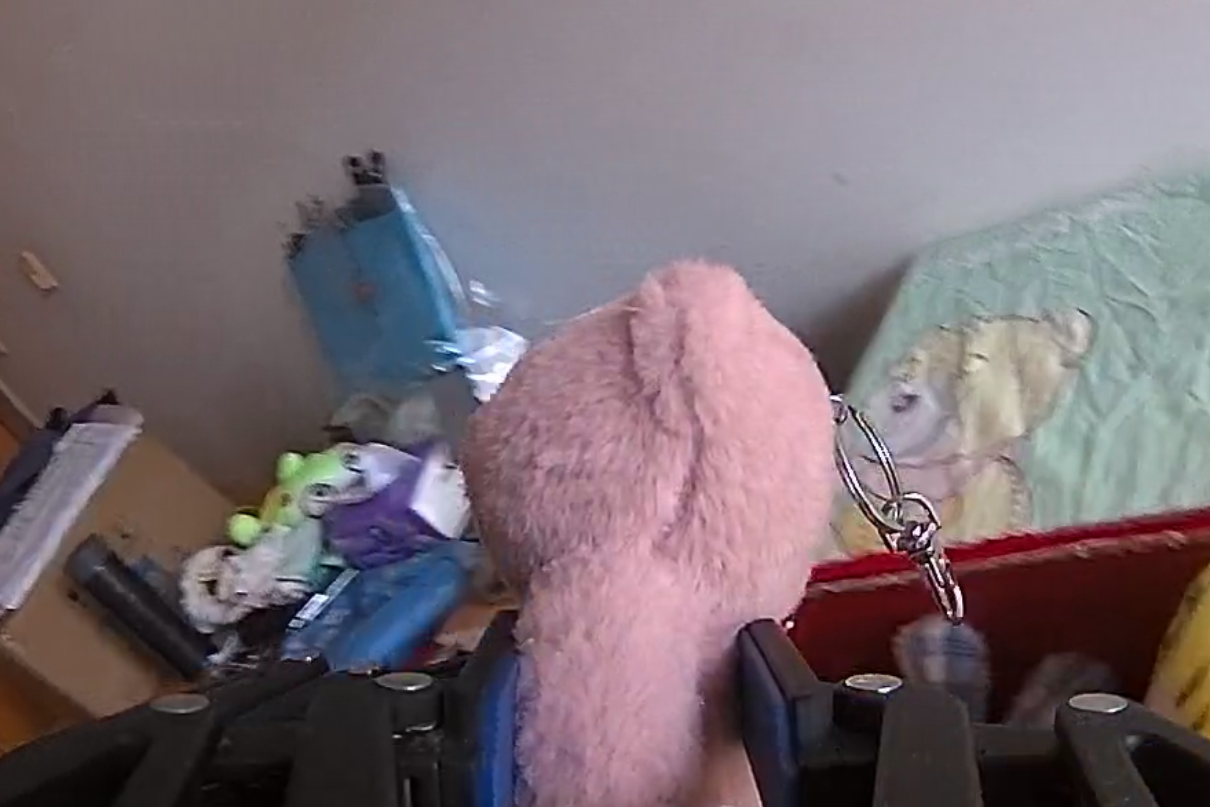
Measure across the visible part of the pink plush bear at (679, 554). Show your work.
Actual size ≈ 4.3 cm
Edge pixels: (498, 569), (819, 544)
Apparent size = sqrt((819 - 498)^2 + (569 - 544)^2) = 322 px
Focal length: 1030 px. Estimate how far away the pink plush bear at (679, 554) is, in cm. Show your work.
Depth = focal length * actual size / apparent size = 1030 * 4.3 / 322 = 13.8 cm
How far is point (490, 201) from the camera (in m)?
0.93
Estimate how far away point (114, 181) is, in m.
1.23
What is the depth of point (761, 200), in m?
0.79
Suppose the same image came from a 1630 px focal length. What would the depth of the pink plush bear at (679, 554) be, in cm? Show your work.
Depth = focal length * actual size / apparent size = 1630 * 4.3 / 322 = 21.8 cm
